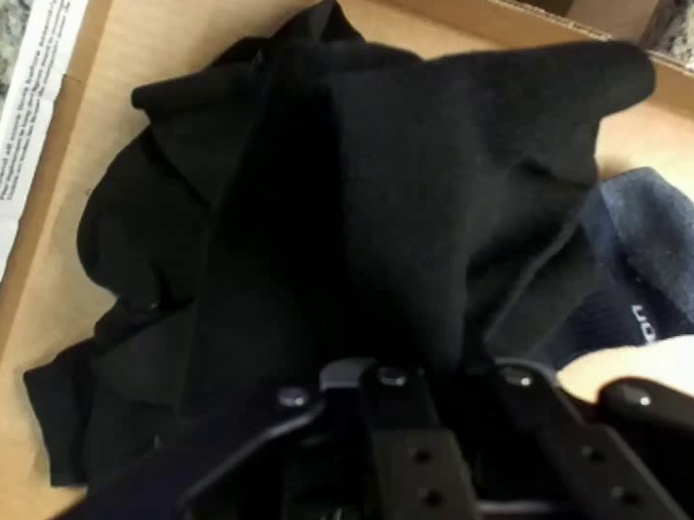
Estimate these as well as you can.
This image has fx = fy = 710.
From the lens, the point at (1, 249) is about 32.4cm away.
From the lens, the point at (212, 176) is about 30.4cm away.
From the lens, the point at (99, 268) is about 31.5cm away.
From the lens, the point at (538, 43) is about 31.7cm away.
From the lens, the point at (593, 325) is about 33.4cm away.
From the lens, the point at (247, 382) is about 15.5cm away.
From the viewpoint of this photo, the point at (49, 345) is 34.3cm away.
